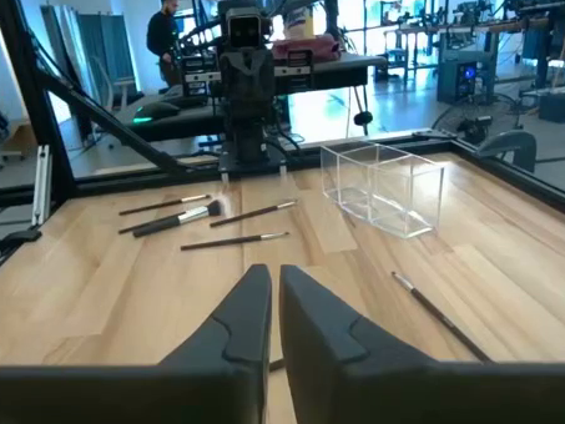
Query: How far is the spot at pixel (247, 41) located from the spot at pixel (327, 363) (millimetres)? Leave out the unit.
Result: 567
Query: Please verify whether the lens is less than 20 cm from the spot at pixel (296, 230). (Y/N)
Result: N
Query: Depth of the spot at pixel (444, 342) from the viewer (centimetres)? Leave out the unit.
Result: 34.2
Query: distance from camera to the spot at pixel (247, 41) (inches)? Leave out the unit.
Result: 22.2
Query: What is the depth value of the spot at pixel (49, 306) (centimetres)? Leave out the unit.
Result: 41.8
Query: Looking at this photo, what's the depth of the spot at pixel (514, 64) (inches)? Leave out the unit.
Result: 179.4
